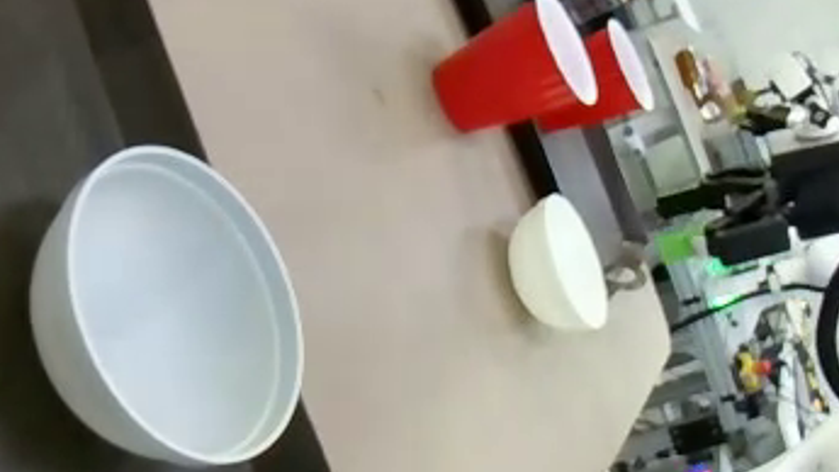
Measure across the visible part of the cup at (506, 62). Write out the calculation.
Actual span ≈ 8.0 cm
Edge pixels: (489, 27), (534, 118)
Span in the image = √((534 - 489)² + (118 - 27)²) = 102 px
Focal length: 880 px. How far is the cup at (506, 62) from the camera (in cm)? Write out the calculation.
Depth = focal length × actual span / span in the image = 880 × 8.0 / 102 = 69.0 cm
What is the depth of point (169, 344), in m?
0.332
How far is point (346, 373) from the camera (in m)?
0.457
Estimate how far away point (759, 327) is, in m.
2.767
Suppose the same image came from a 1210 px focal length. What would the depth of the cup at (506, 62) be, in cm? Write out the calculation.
Depth = focal length × actual span / span in the image = 1210 × 8.0 / 102 = 94.9 cm
